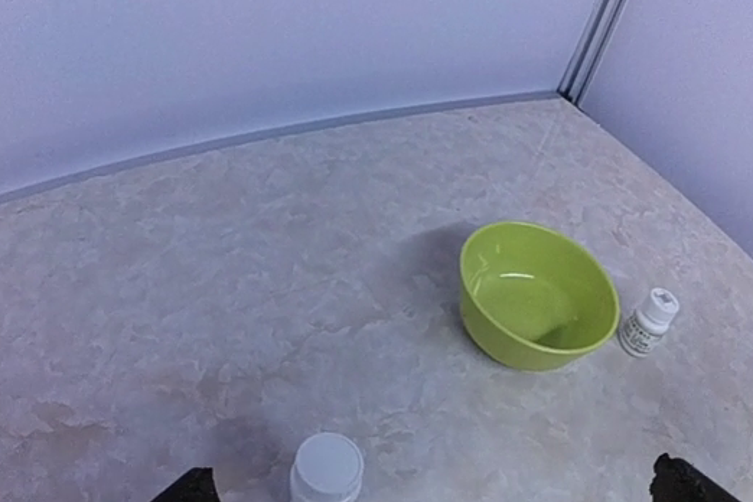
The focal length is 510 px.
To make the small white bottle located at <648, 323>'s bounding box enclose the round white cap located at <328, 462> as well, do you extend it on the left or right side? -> left
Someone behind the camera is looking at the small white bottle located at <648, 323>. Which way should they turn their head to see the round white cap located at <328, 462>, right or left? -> left
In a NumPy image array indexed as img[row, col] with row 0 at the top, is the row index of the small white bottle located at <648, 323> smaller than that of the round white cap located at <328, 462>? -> yes
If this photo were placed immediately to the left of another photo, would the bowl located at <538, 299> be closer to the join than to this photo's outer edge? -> yes
